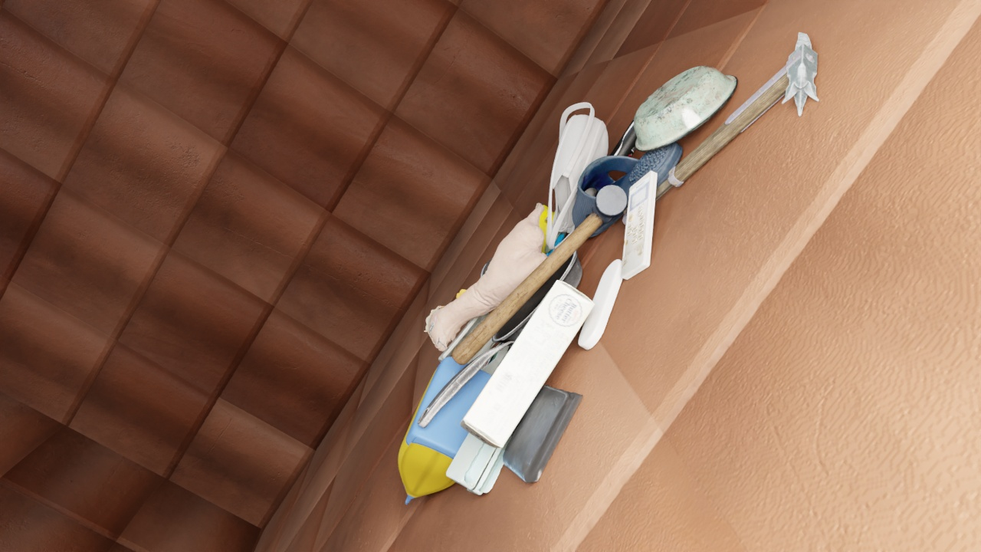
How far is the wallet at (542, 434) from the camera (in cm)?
81.6
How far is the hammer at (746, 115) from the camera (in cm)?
84.5
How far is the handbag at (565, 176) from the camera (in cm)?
117.0
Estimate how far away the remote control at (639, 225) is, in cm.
88.0
